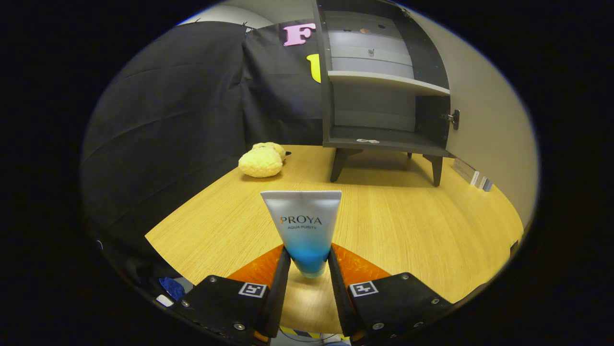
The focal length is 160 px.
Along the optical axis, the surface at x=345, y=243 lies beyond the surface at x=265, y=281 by 0.150 m.
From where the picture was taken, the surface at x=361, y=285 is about 0.064 m away.
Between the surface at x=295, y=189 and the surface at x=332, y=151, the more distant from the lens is the surface at x=332, y=151.
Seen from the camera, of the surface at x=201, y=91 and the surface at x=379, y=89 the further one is the surface at x=201, y=91.
